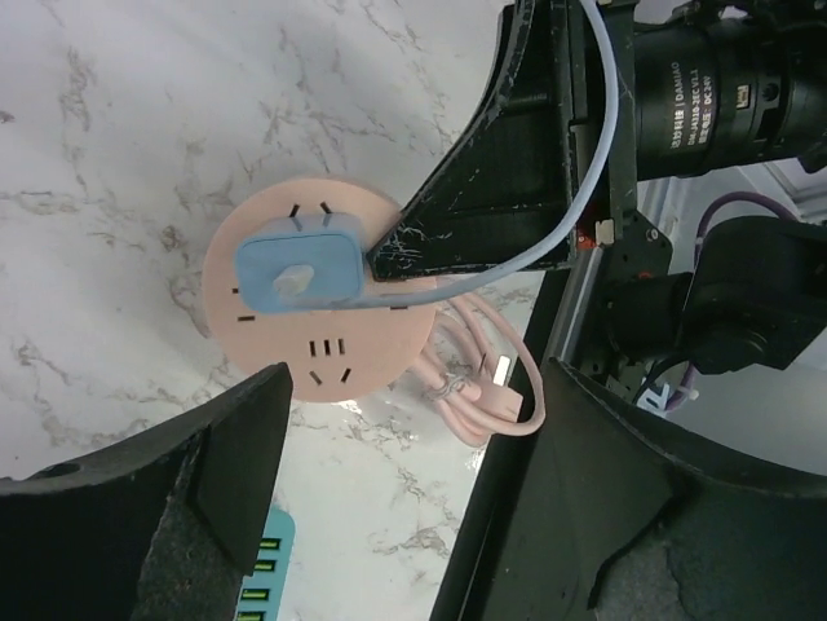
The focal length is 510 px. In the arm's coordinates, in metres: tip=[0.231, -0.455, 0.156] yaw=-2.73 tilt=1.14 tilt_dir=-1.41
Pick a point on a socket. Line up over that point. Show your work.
Socket: at (343, 355)
Spot straight below the gripper: (319, 388)
Offset right in the picture ≈ 0.006 m
Offset up in the picture ≈ 0.015 m
Picture right, in the arm's axes = (cos(yaw), sin(yaw)) = (cos(-2.73), sin(-2.73)) = (-0.916, -0.400)
Picture up, in the arm's axes = (-sin(yaw), cos(yaw)) = (0.400, -0.916)
Move = offset right × picture right + offset up × picture up = 0.006 × (-0.916, -0.400) + 0.015 × (0.400, -0.916) = (0.001, -0.016) m
New position = tip + move = (0.231, -0.455) + (0.001, -0.016) = (0.232, -0.471) m
Distance to move = √(0.001² + (-0.016)²) = 0.016 m
Lined up to begin with (within 0.02 m)? 0.016 < 0.02, so yes
